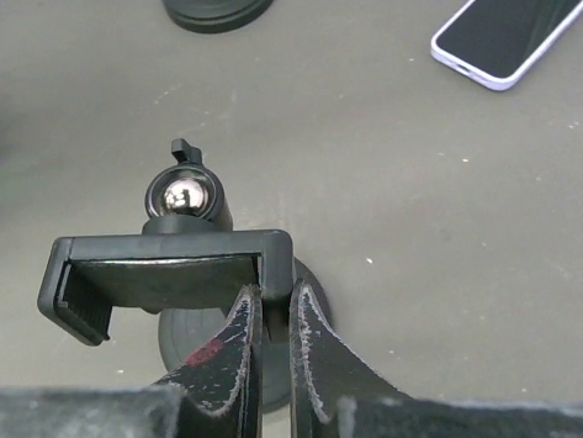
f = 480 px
Question: Distance from camera: which is greater, the spot at (282,304) or the spot at (264,201)?
(A) the spot at (282,304)
(B) the spot at (264,201)
Answer: B

Question: Report the depth value at the spot at (137,126).
(A) 96 millimeters
(B) 853 millimeters
(C) 199 millimeters
(D) 412 millimeters
Answer: D

Question: Next: the spot at (194,258) or the spot at (0,285), which is closer to the camera?
(A) the spot at (0,285)
(B) the spot at (194,258)
Answer: B

Question: Can you tell how far the spot at (72,184) is from the camera?
(A) 630 millimeters
(B) 394 millimeters
Answer: B

